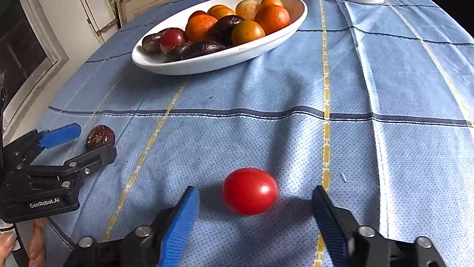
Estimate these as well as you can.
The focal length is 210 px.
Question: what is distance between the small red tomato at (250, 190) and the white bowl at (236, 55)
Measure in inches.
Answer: 5.3

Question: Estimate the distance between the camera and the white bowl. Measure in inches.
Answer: 7.6

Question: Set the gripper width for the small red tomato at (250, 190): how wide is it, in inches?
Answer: 1.2

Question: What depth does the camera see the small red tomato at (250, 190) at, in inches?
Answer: 4.4

